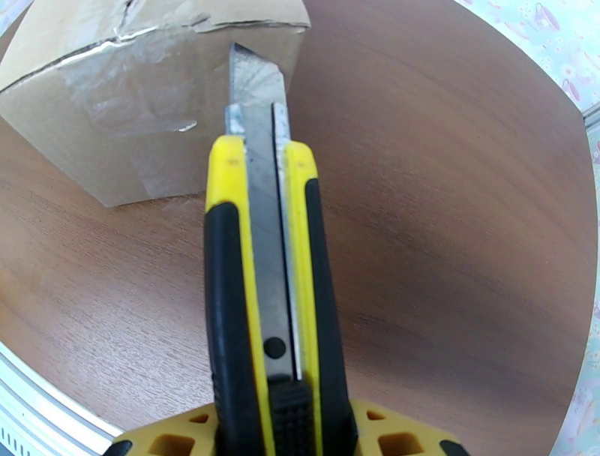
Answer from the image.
The camera depth at the spot at pixel x=314, y=28 is 27.3 cm.
Seen from the camera, the spot at pixel x=494, y=370 lies at a depth of 24.1 cm.
The distance from the camera to the spot at pixel x=348, y=289 is 23.5 cm.
In this image, the depth of the spot at pixel x=308, y=8 is roughly 27.8 cm.
The depth of the spot at pixel x=366, y=49 is 27.6 cm.
